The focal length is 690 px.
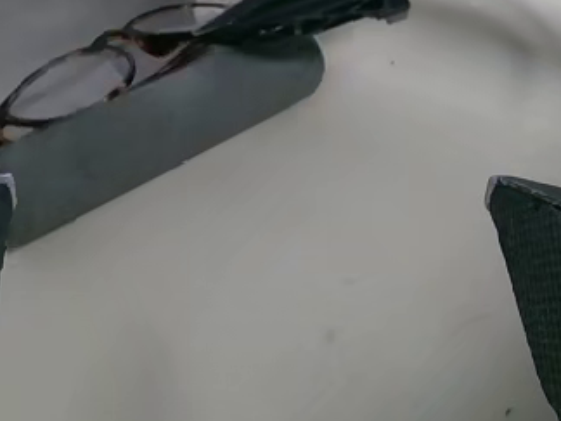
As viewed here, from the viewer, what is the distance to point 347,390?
0.206 meters

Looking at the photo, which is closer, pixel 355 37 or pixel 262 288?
pixel 262 288

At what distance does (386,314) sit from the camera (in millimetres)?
227

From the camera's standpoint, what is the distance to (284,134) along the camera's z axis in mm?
282

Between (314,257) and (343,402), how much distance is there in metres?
0.053

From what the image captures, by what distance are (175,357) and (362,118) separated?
5.46 inches

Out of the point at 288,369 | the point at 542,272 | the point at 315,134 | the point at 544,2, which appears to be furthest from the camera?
the point at 544,2

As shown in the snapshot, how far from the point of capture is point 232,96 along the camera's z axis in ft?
0.889

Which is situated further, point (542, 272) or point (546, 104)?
point (546, 104)

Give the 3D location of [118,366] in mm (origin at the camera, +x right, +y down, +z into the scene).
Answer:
(-47, 45, 200)

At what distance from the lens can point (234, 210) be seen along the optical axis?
25.0 cm

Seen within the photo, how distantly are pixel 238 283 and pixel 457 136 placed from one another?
12.2cm

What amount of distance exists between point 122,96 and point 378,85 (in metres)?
0.125

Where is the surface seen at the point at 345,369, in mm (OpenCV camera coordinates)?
(18, 46, 211)

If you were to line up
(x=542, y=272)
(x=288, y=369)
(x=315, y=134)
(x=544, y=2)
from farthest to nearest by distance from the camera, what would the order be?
1. (x=544, y=2)
2. (x=315, y=134)
3. (x=288, y=369)
4. (x=542, y=272)

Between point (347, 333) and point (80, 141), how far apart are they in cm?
10.9

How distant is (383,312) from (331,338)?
0.068ft

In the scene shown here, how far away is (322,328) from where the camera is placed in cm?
22.0

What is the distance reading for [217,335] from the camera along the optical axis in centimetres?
21.3

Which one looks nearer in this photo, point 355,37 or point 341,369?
point 341,369

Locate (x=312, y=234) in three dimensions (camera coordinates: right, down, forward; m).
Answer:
(0.011, 0.008, 0.247)

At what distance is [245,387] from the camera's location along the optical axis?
0.201 m

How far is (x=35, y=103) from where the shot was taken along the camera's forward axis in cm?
27.1
